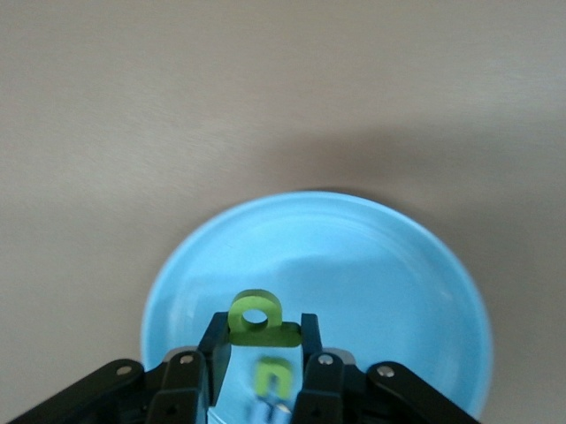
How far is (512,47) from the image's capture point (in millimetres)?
189

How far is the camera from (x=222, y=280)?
21.4cm

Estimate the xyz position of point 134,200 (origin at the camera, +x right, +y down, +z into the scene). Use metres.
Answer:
(-0.095, -0.010, 0.214)

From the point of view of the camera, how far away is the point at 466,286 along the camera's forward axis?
0.597 ft

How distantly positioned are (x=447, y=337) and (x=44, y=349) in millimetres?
268

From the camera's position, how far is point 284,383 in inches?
8.52

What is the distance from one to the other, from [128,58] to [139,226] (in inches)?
3.97

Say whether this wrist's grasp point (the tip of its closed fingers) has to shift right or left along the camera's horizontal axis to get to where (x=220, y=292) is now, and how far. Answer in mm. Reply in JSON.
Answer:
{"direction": "left", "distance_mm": 31}

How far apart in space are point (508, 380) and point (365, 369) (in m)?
0.095

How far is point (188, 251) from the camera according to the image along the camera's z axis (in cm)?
19.4

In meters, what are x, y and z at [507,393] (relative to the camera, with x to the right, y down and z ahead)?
(0.146, 0.118, 0.225)

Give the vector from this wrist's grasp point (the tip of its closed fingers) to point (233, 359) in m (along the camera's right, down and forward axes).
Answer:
(-0.024, 0.033, 0.060)

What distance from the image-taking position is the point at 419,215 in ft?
0.680

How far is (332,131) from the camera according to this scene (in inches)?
7.93

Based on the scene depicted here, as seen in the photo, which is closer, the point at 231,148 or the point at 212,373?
the point at 212,373

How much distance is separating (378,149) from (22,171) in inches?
8.72

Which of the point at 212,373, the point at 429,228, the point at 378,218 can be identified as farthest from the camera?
the point at 429,228

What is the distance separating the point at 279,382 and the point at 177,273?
9.5 cm

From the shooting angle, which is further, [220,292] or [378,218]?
[220,292]

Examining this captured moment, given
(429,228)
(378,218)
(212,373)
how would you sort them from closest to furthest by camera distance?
(212,373) → (378,218) → (429,228)

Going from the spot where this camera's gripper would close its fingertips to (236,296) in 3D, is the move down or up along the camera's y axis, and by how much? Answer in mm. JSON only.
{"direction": "up", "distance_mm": 26}

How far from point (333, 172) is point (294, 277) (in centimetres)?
6.9

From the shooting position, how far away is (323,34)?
0.193 metres

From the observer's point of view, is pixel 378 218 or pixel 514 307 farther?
pixel 514 307

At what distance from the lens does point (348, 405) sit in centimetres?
10.6

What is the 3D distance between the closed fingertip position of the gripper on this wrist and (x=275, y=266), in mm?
57

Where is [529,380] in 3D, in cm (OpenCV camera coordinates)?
(15.9, 10.8, 22.2)
